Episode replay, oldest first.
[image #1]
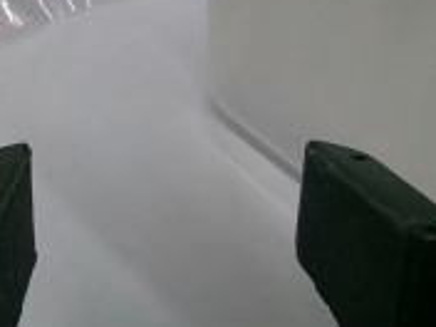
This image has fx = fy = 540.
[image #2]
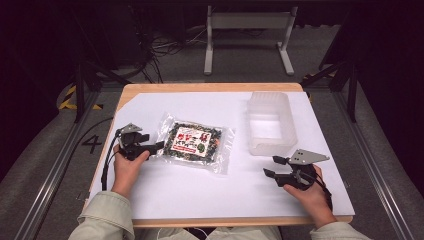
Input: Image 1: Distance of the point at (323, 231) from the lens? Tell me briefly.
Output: 95 millimetres or so.
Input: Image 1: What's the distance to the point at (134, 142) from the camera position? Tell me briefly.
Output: I'd say 174 millimetres.
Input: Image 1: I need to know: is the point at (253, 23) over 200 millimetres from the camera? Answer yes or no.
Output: no
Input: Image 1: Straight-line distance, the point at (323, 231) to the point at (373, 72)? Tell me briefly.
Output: roughly 44 millimetres
